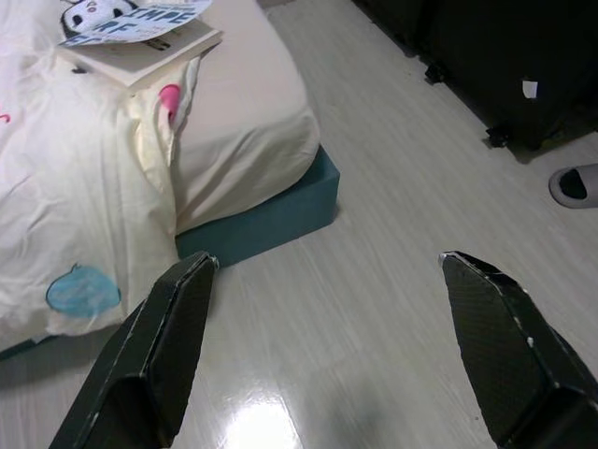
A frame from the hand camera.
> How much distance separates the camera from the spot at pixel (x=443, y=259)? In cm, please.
Depth: 11.3 cm.
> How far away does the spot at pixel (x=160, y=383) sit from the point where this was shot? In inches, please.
Maybe 2.8 in.
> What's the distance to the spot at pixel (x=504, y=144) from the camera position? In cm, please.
I'd say 99.6 cm.
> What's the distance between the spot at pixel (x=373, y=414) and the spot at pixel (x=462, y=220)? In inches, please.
The distance is about 19.0 in.
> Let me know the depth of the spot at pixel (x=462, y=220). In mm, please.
It's roughly 902 mm from the lens.
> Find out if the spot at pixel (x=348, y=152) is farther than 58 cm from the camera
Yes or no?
yes
